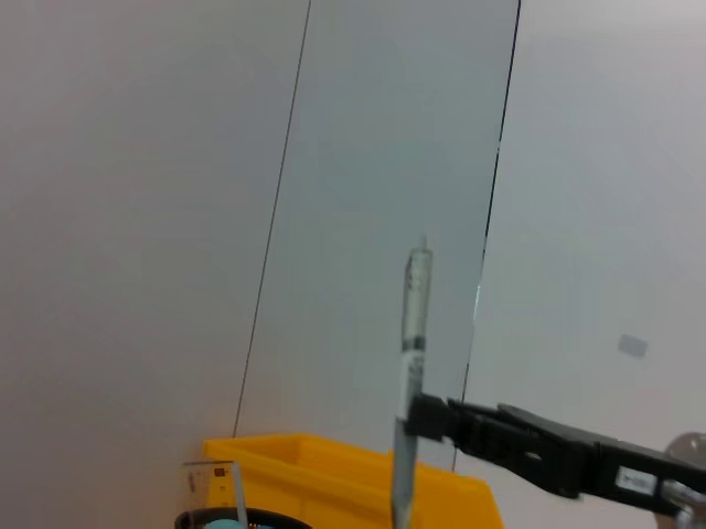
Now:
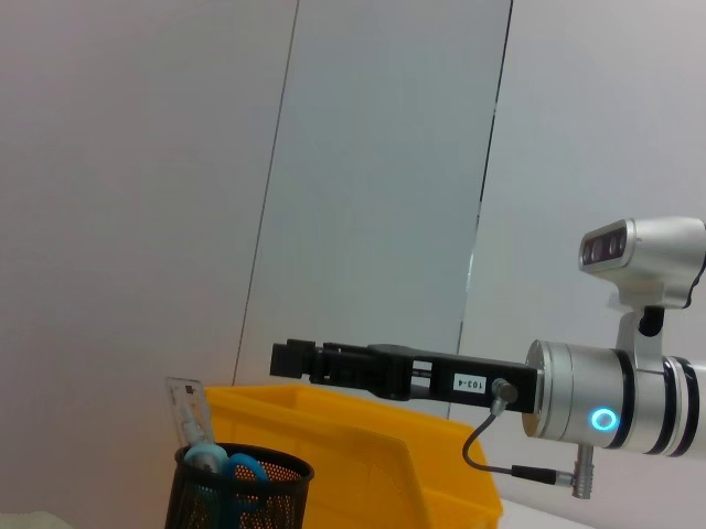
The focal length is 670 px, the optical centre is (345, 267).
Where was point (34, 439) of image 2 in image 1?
[25, 501]
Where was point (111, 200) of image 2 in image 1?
[108, 247]
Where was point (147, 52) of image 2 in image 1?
[146, 94]
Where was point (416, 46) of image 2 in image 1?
[420, 81]
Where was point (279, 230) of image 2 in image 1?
[282, 272]
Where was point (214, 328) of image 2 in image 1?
[215, 376]
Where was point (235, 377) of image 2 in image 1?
[236, 426]
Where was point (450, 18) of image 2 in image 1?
[454, 51]
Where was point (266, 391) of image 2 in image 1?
[269, 443]
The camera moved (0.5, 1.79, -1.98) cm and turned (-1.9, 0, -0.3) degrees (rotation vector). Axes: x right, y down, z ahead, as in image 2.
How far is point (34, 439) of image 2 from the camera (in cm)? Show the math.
In image 1: (25, 501)
Lens distortion: small
Without the rotation = (25, 501) rotated by (1.9, 0, 0.3) degrees = (27, 475)
Shift in y = 475 − 439 = 36 px
Pixels from centre = 475 − 267 = 208 px
Depth = (focal length × move down − pixels from centre × move ahead) ÷ shift = (670 × 1.79 − 208 × (-1.98)) ÷ 36 = (1199.3 − (-411.84)) ÷ 36 = 1611.14 ÷ 36 = 44.8 cm
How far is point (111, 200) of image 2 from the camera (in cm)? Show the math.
In image 1: (108, 247)
Lens distortion: small
Without the rotation = (108, 247) rotated by (1.9, 0, 0.3) degrees = (108, 223)
Shift in y = 223 − 200 = 23 px
Pixels from centre = 223 − 267 = -44 px
Depth = (focal length × move down − pixels from centre × move ahead) ÷ shift = (670 × 1.79 − (-44) × (-1.98)) ÷ 23 = (1199.3 − 87.12) ÷ 23 = 1112.18 ÷ 23 = 48.4 cm
